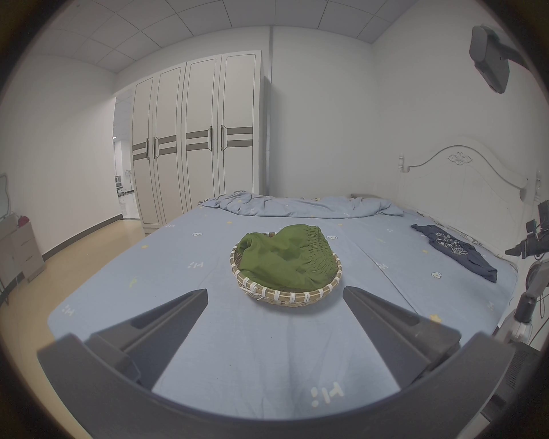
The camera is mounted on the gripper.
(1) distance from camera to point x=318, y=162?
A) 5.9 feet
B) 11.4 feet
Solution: A
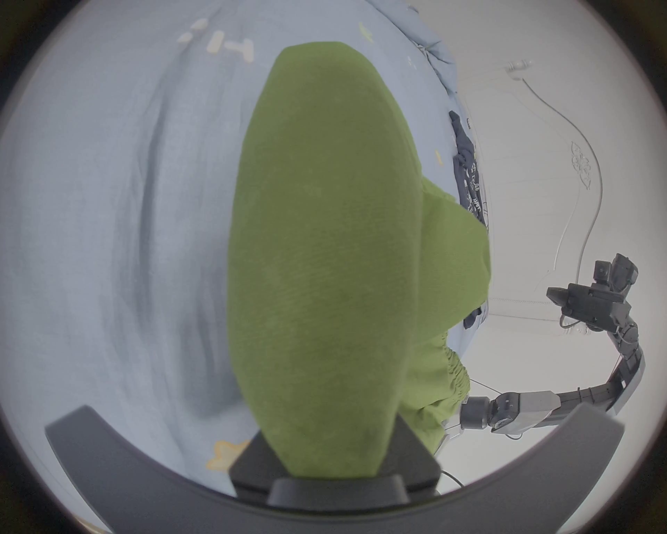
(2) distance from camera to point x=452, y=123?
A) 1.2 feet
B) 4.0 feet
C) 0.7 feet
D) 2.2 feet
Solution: A
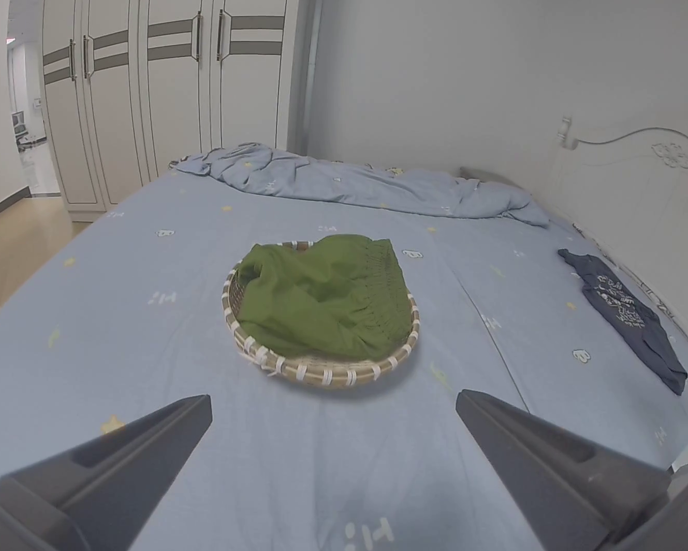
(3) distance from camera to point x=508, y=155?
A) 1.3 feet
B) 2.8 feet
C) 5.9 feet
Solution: C
